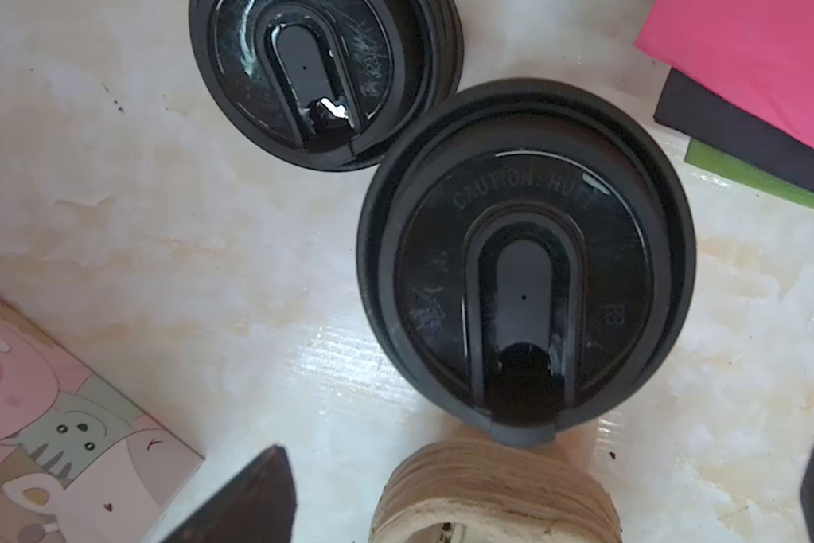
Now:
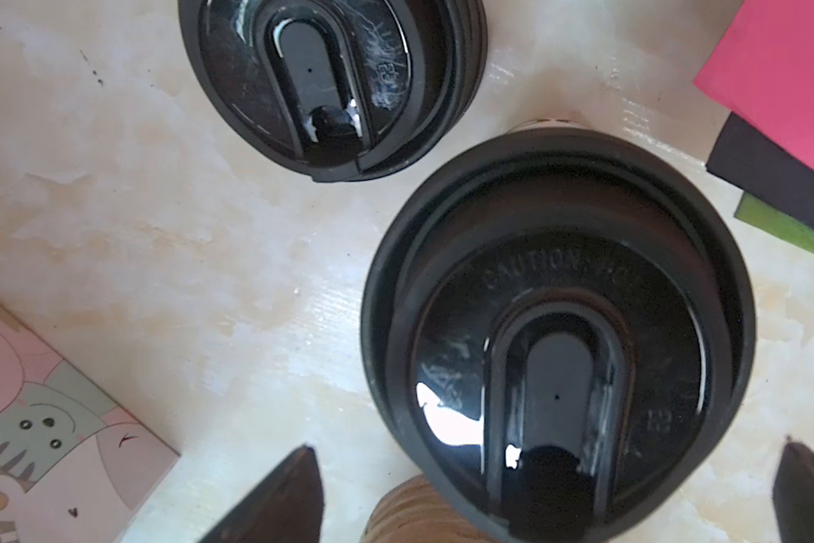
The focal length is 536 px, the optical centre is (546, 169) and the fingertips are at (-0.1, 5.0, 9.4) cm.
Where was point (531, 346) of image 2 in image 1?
[498, 254]
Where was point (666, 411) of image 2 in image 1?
[619, 305]
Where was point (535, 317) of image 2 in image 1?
[500, 227]
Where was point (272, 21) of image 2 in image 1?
[270, 27]
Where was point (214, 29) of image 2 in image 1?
[221, 39]
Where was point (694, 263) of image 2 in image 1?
[630, 173]
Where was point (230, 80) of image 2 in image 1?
[236, 83]
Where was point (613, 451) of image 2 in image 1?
[577, 344]
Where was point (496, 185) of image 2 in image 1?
[462, 129]
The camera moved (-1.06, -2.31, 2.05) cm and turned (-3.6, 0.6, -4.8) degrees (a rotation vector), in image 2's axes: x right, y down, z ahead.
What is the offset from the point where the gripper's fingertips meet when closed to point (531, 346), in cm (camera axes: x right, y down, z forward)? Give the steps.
Same point in image 1: (498, 254)
Lens distortion: small
Corrected for the turn = (498, 254) rotated by (3.6, -0.6, 4.8) degrees = (487, 215)
Parallax in y = 215 - 346 = -131 px
Pixels from centre = 215 - 169 = 46 px
Depth = (focal length × move down - pixels from centre × move ahead) / parallax = (536 × (-2.31) - 46 × 2.05) / (-131) = (-1238.16 - 94.3) / (-131) = -1332.46 / (-131) = 10.2 cm
Right of the camera ≈ -0.3 cm
Down from the camera ≈ 3.2 cm
Offset = (right, down, depth) - fingertips = (-0.3, 3.2, 10.2) - (-0.1, 5.0, 9.4) = (-0.2, -1.8, 0.8) cm
Is that point where the fingertips would close? no
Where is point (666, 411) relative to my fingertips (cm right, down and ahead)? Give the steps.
Same point in image 1: (619, 305)
Lens distortion: small
Corrected for the turn = (619, 305) rotated by (3.6, -0.6, 4.8) degrees = (602, 275)
Parallax in y = 275 - 411 = -136 px
Pixels from centre = 275 - 169 = 106 px
Depth = (focal length × move down - pixels from centre × move ahead) / parallax = (536 × (-2.31) - 106 × 2.05) / (-136) = (-1238.16 - 217.3) / (-136) = -1455.46 / (-136) = 10.7 cm
Right of the camera ≈ 2.4 cm
Down from the camera ≈ 4.5 cm
Offset = (right, down, depth) - fingertips = (2.4, 4.5, 10.7) - (-0.1, 5.0, 9.4) = (2.5, -0.5, 1.3) cm
Is that point where the fingertips would close? maybe
